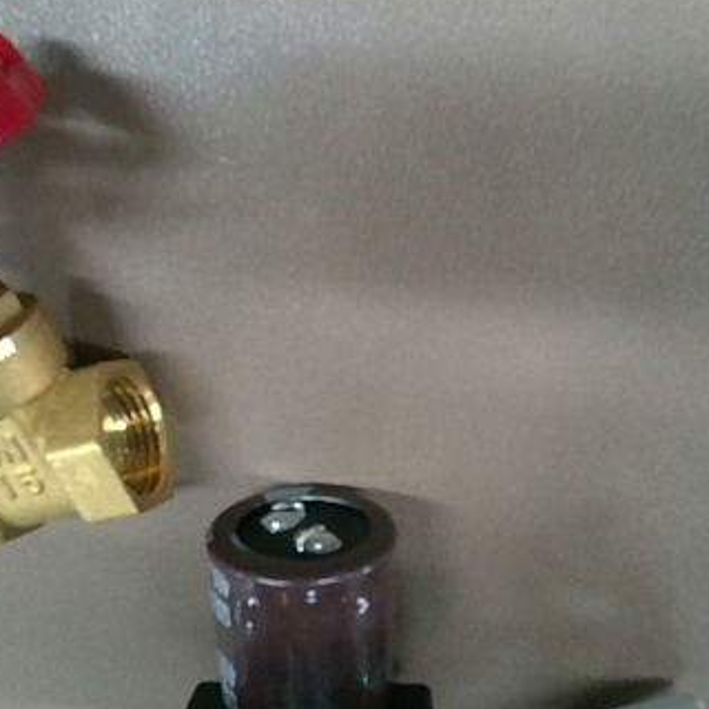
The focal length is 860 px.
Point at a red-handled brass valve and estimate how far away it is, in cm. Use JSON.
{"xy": [29, 439], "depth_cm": 12.4}
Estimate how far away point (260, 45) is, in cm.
12.2
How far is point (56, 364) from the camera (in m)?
0.126
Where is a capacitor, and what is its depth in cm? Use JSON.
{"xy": [300, 552], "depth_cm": 13.3}
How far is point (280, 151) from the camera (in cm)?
12.7
